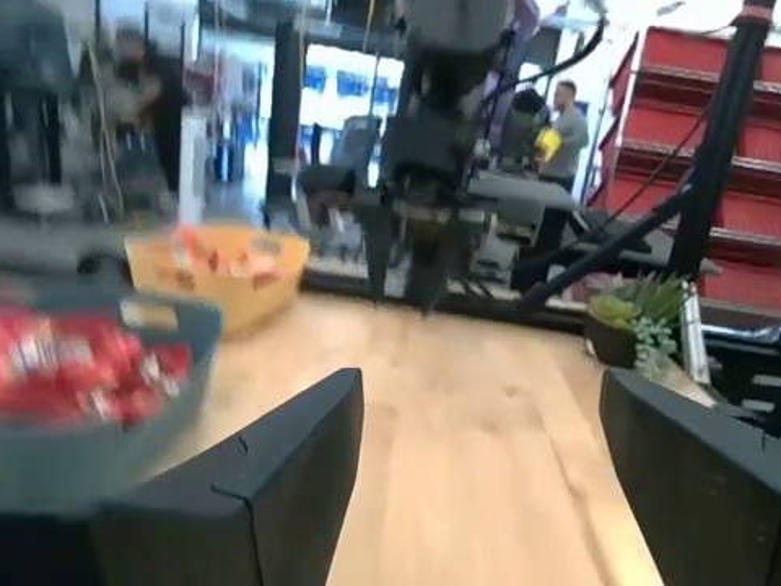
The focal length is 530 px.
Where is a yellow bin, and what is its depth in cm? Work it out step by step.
Position in the image: (251, 298)
Edge pixels: (132, 272), (297, 283)
Apparent span = sqrt((297 - 132)^2 + (283 - 272)^2) = 165 px
Physical span: about 18.6 cm
Distance = focal length * physical span / apparent span = 530 * 18.6 / 165 = 59.7 cm
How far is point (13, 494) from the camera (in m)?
0.26
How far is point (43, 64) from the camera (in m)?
3.68
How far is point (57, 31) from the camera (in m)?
3.67
